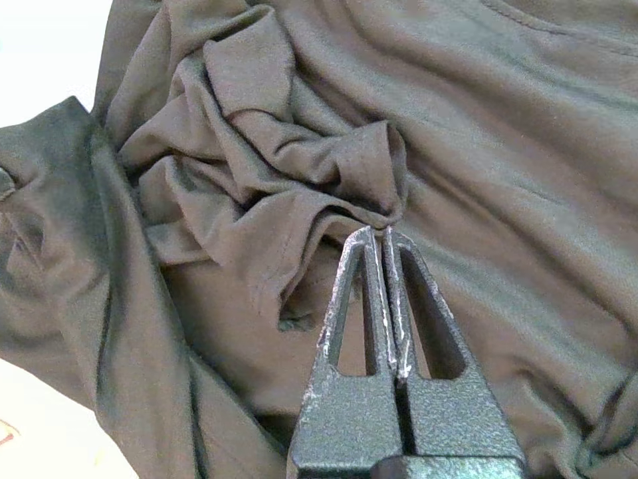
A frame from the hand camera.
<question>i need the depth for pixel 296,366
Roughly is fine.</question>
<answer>approximately 9 inches</answer>
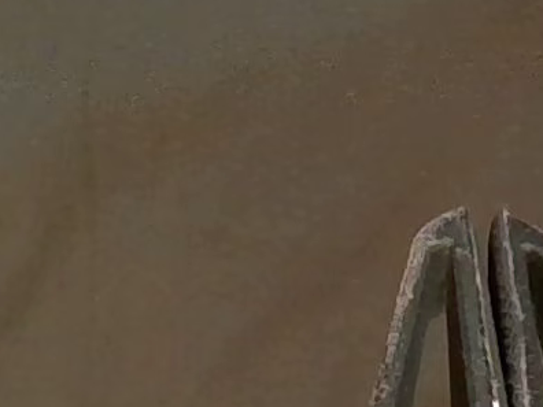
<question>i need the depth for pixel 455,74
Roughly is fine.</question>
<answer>approximately 6 inches</answer>
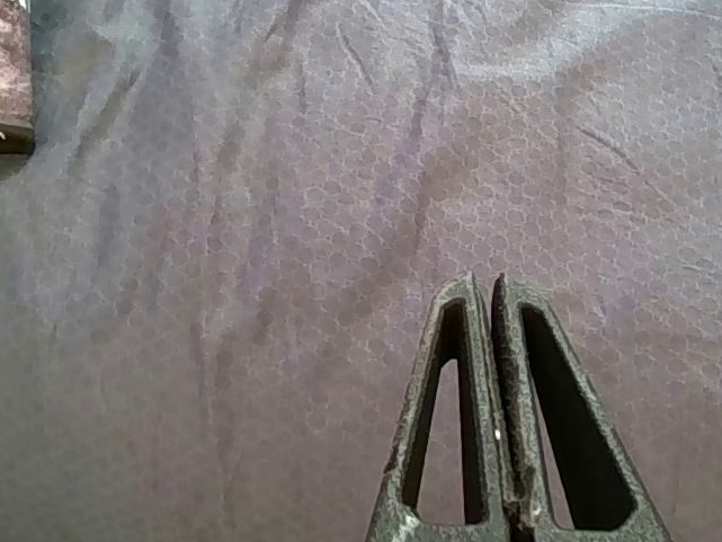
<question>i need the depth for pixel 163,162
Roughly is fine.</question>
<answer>approximately 12 inches</answer>
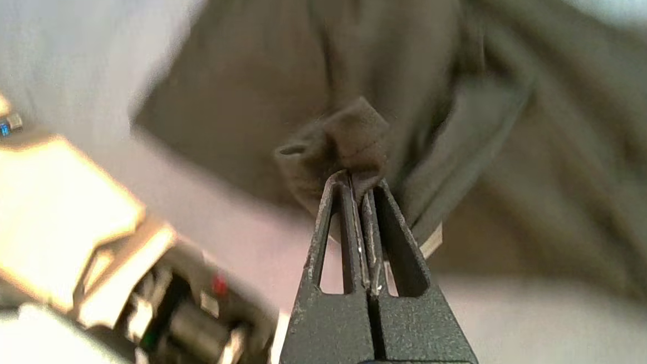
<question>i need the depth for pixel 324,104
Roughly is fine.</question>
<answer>approximately 12 inches</answer>
